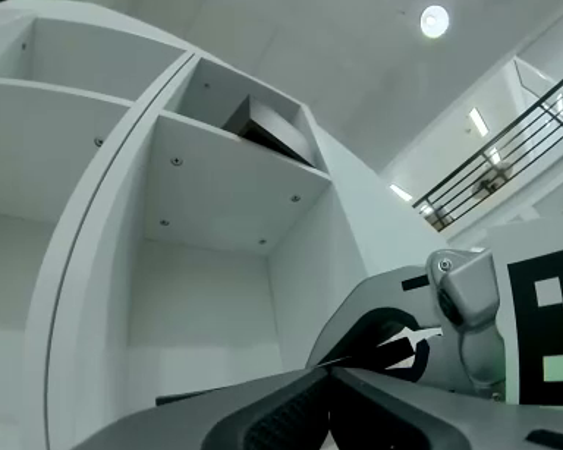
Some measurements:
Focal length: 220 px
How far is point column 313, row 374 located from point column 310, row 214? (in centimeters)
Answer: 34.0 cm
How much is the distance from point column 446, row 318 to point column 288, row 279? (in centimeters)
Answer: 35.8 cm
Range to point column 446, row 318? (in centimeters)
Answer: 8.5 cm
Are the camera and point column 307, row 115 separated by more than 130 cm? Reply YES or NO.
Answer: NO
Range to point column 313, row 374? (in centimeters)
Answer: 8.9 cm
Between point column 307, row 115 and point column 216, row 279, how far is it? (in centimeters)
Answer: 44.1 cm
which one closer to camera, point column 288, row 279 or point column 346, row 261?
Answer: point column 346, row 261
